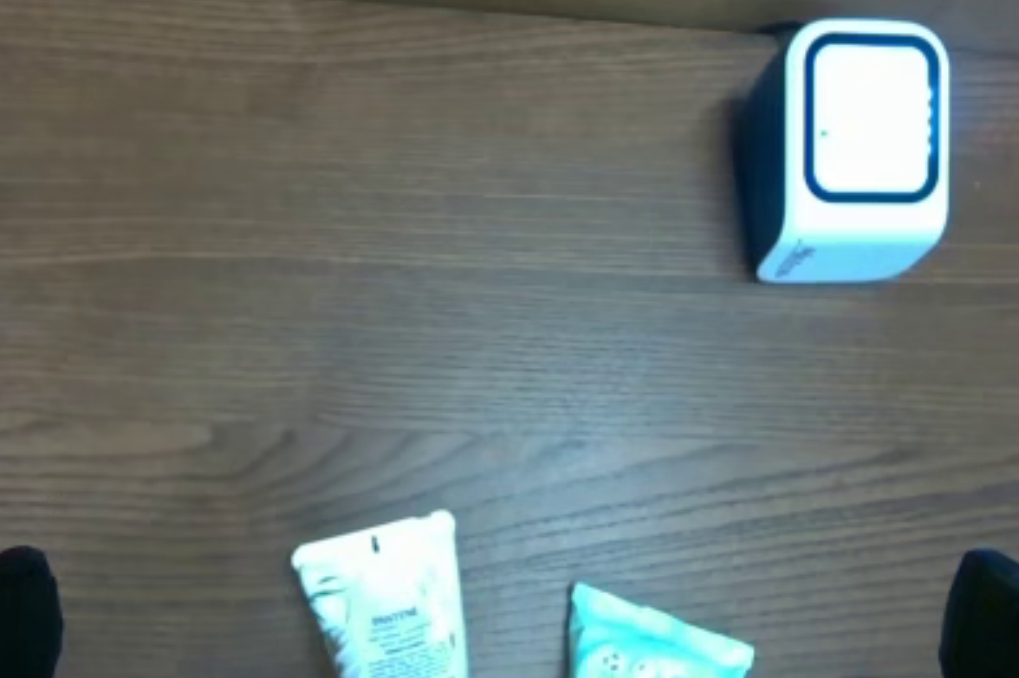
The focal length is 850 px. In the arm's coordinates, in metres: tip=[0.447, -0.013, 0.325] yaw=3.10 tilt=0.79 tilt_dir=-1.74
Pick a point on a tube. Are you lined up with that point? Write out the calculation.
Tube: at (375, 572)
Going straight down, the gripper lands at: (396, 586)
Error right in the image ≈ -0.009 m
Error up in the image ≈ 0.006 m
Image right, in the arm's axes = (cos(yaw), sin(yaw)) = (cos(3.10), sin(3.10)) = (-0.999, 0.042)
Image up, in the arm's axes = (-sin(yaw), cos(yaw)) = (-0.042, -0.999)
Move = error right × image right + error up × image up = -0.009 × (-0.999, 0.042) + 0.006 × (-0.042, -0.999) = (0.009, -0.006) m
Goal = tip + move = (0.447, -0.013) + (0.009, -0.006) = (0.456, -0.019) m
Distance to move = √(0.009² + (-0.006)²) = 0.011 m
Lined up (within 0.02 m)? 0.011 < 0.02, so yes
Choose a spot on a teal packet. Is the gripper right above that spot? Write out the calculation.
Teal packet: at (658, 671)
Going straight down, the gripper lands at: (396, 586)
Error right in the image ≈ 0.122 m
Error up in the image ≈ -0.037 m
Image right, in the arm's axes = (cos(yaw), sin(yaw)) = (cos(3.10), sin(3.10)) = (-0.999, 0.042)
Image up, in the arm's axes = (-sin(yaw), cos(yaw)) = (-0.042, -0.999)
Move = error right × image right + error up × image up = 0.122 × (-0.999, 0.042) + (-0.037) × (-0.042, -0.999) = (-0.120, 0.042) m
Goal = tip + move = (0.447, -0.013) + (-0.120, 0.042) = (0.327, 0.029) m
Distance to move = √((-0.120)² + 0.042²) = 0.127 m
Lined up (within 0.02 m)? 0.127 ≥ 0.02, so no
